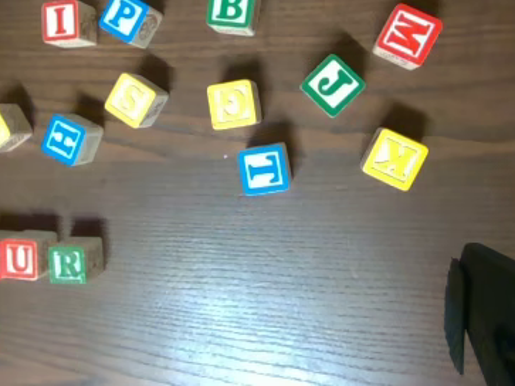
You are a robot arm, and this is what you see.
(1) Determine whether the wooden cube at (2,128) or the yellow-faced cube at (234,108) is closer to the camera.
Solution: The yellow-faced cube is in front.
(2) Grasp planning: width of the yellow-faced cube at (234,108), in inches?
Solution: The yellow-faced cube at (234,108): about 1.2 inches.
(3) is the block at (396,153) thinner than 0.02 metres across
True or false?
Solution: False
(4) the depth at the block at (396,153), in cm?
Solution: 28.3 centimetres or so.
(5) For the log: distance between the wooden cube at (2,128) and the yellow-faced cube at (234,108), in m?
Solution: My estimate is 0.184 metres.
